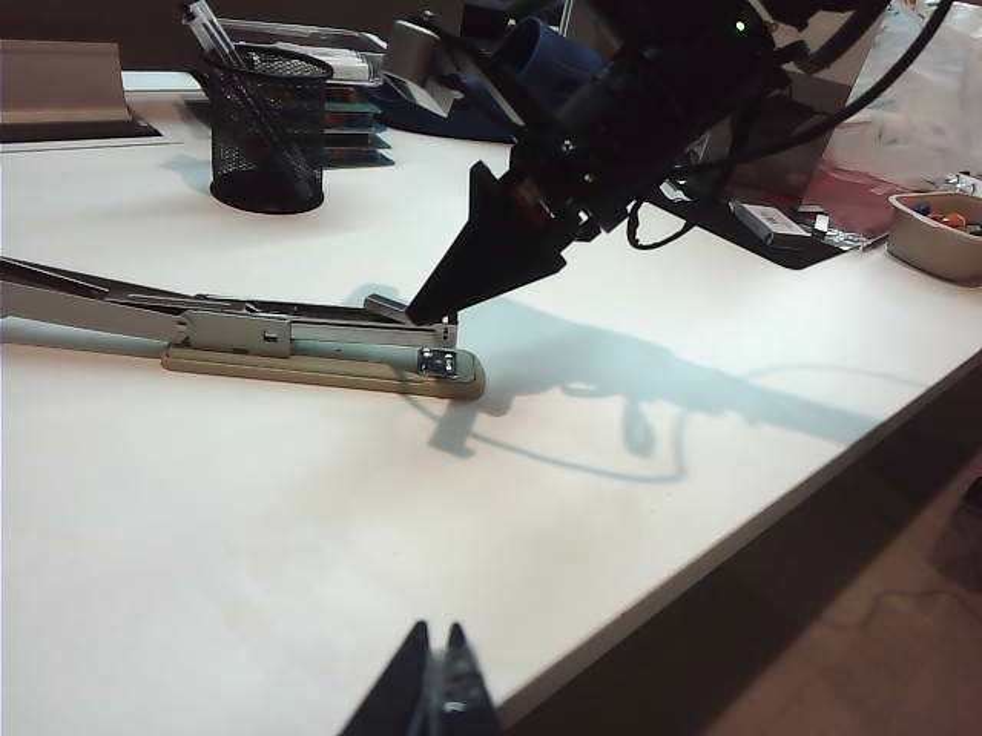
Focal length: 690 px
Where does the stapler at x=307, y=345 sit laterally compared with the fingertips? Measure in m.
0.10 m left
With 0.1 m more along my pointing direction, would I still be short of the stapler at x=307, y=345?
Yes
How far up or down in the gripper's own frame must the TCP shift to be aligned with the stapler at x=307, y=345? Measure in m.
0.09 m down
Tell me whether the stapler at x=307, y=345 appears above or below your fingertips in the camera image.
Above
